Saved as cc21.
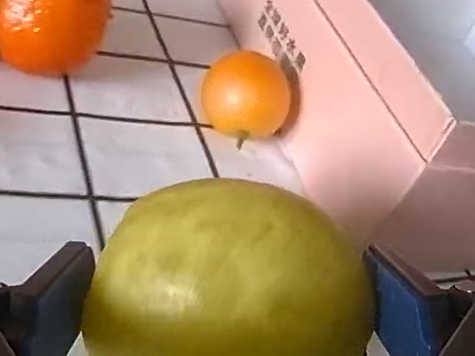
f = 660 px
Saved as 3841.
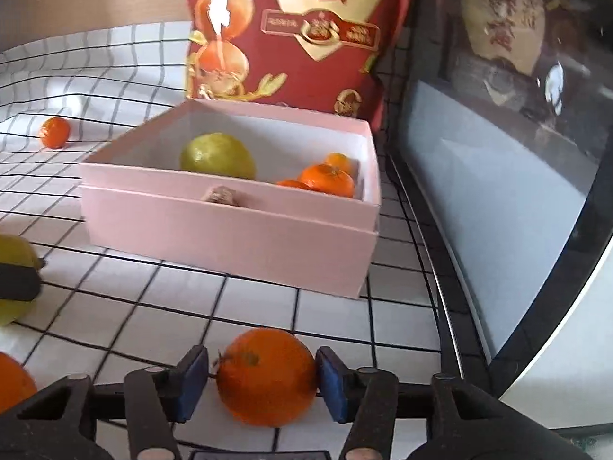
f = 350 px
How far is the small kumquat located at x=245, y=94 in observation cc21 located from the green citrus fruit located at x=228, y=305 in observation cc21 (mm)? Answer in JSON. {"result_mm": 131}
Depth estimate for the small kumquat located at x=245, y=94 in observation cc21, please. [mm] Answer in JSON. {"result_mm": 237}
